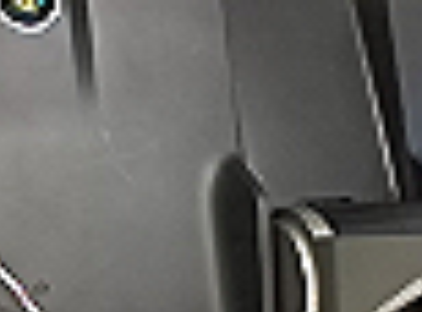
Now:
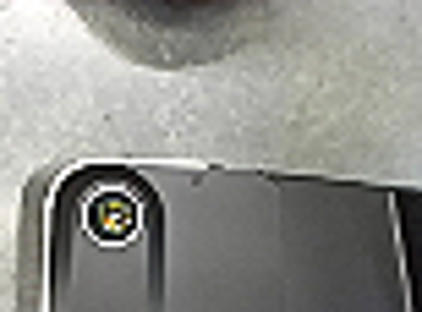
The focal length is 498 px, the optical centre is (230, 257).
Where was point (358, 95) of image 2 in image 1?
out of view
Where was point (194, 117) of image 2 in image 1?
out of view
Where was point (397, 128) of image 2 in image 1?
out of view
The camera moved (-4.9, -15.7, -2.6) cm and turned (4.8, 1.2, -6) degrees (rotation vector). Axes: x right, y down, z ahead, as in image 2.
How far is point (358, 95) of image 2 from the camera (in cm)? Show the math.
Same point in image 1: out of view, so can't triangulate
Depth ≈ 90.2 cm
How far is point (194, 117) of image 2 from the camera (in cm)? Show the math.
Same point in image 1: out of view, so can't triangulate
Depth ≈ 77.2 cm
